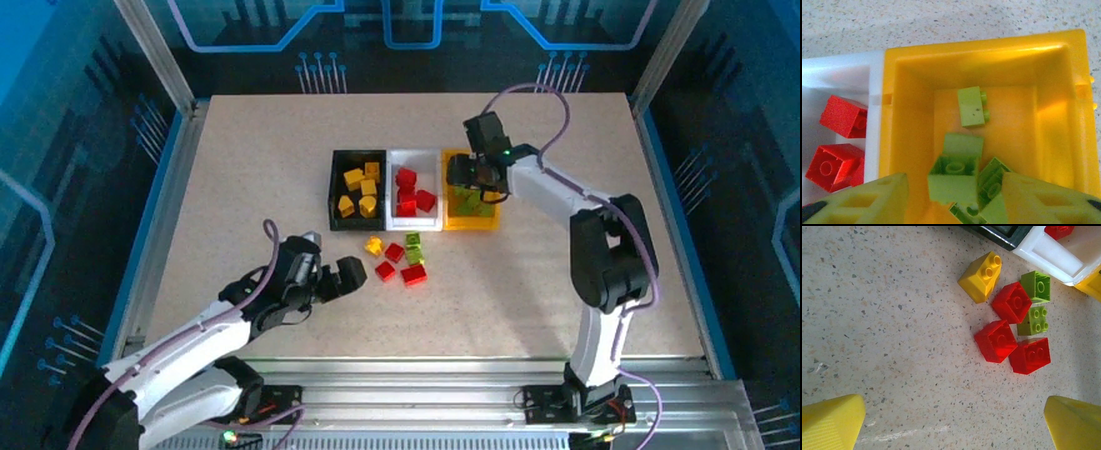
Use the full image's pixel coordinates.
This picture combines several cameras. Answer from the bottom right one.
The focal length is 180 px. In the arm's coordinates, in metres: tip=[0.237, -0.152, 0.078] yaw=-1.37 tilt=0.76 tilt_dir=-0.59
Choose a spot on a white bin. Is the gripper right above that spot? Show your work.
White bin: at (1045, 254)
Going straight down, the gripper lands at: (908, 381)
Error right in the picture ≈ 0.134 m
Error up in the picture ≈ 0.126 m
Picture right, in the arm's axes = (cos(yaw), sin(yaw)) = (cos(-1.37), sin(-1.37)) = (0.199, -0.980)
Picture up, in the arm's axes = (-sin(yaw), cos(yaw)) = (0.980, 0.199)
Move = error right × picture right + error up × picture up = 0.134 × (0.199, -0.980) + 0.126 × (0.980, 0.199) = (0.150, -0.106) m
Target = tip + move = (0.237, -0.152) + (0.150, -0.106) = (0.387, -0.258) m
Distance to move = √(0.150² + (-0.106)²) = 0.184 m
Lined up (within 0.02 m)? 0.184 ≥ 0.02, so no
